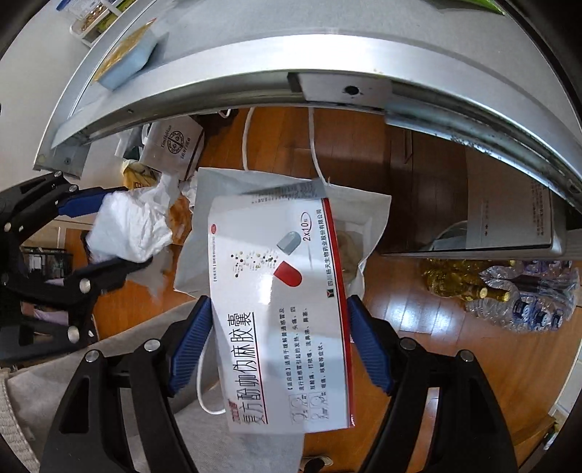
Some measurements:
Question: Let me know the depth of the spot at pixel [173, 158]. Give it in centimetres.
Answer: about 70.7 cm

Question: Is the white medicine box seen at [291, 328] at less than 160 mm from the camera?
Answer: yep

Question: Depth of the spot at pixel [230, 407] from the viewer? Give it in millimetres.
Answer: about 91 mm

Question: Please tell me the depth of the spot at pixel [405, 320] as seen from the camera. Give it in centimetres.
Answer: about 65.7 cm

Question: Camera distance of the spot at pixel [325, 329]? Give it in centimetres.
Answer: about 9.9 cm

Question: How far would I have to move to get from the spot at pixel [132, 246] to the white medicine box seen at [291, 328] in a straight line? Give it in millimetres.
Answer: about 91 mm

